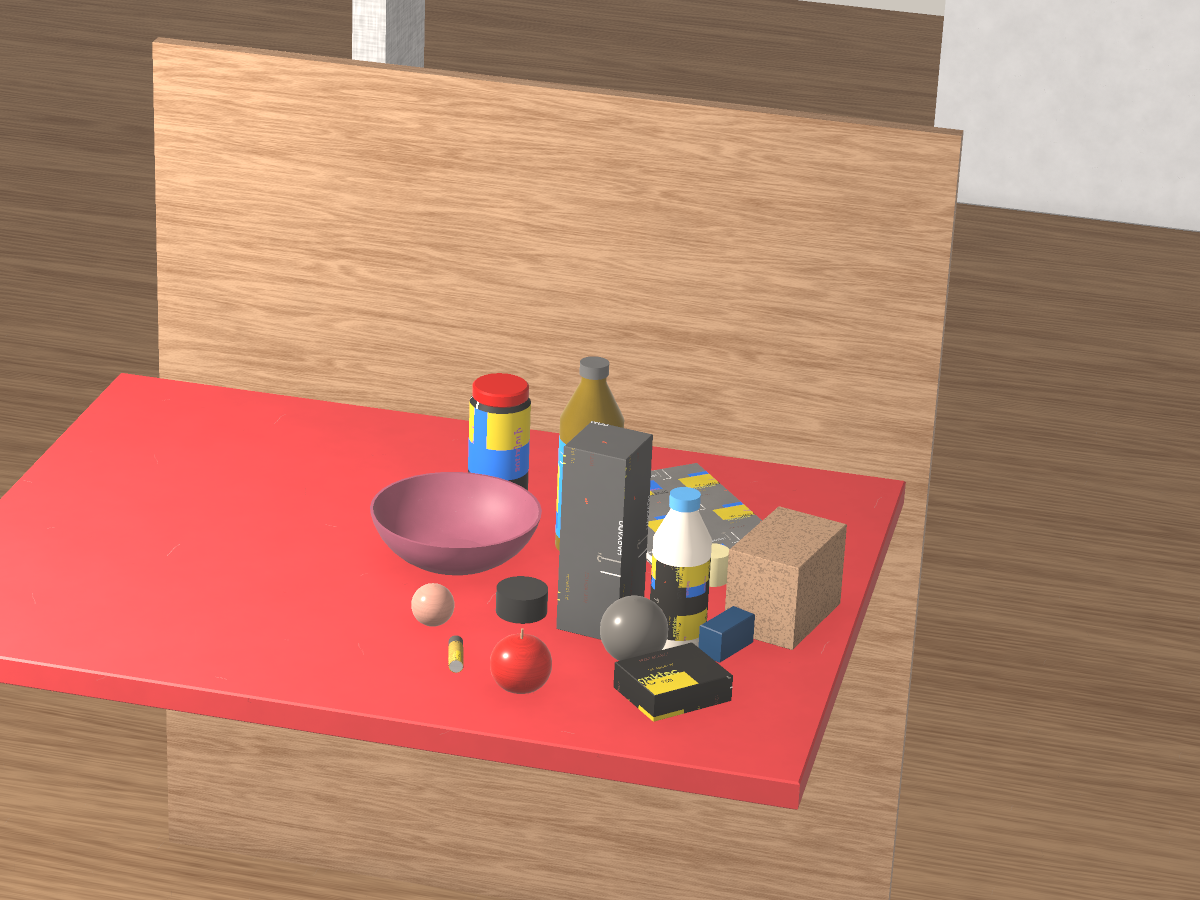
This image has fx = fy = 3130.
(1) the depth at the ball at (x=432, y=604)? (Unit: feet) Roughly is fine. Tell me briefly.
Solution: 10 feet or so.
(2) What depth would a depth sensor at the camera report for the box at (x=787, y=574)? (Unit: feet) Roughly is fine. Tell me briefly.
Solution: The box at (x=787, y=574) sits about 10 feet away.
(3) How far from the camera would you say the bowl at (x=455, y=521) is? (Unit: feet) Roughly is fine. Tell me briefly.
Solution: That's 11 feet.
(4) Measure the straight-line distance from point (x=747, y=634) to the ball at (x=432, y=604). (Unit: feet) Roughly is fine. Tell me briefly.
Solution: Approximately 1 foot.
